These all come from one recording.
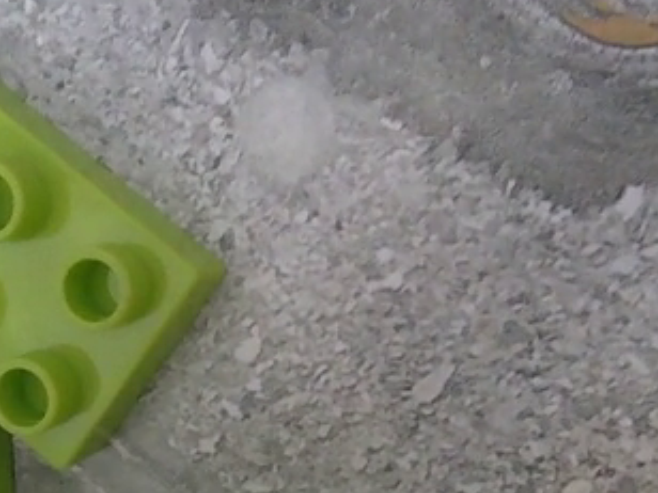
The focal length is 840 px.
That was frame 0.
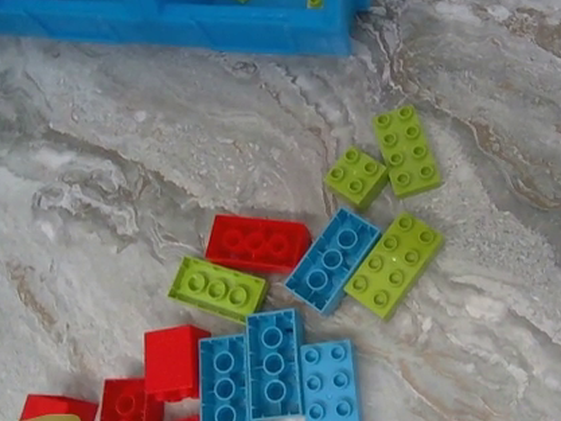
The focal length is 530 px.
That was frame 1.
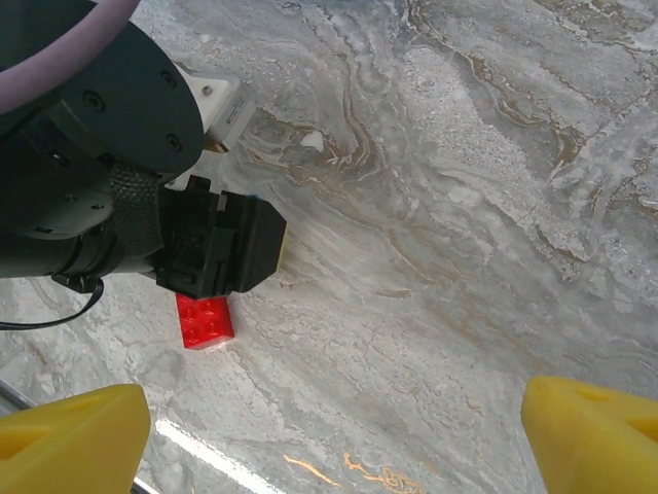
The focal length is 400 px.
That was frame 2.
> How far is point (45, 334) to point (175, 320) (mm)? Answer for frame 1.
103 millimeters
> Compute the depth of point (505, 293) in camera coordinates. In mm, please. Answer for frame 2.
277 millimeters
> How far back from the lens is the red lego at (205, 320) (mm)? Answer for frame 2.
292 millimeters
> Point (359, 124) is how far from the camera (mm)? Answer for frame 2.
341 millimeters
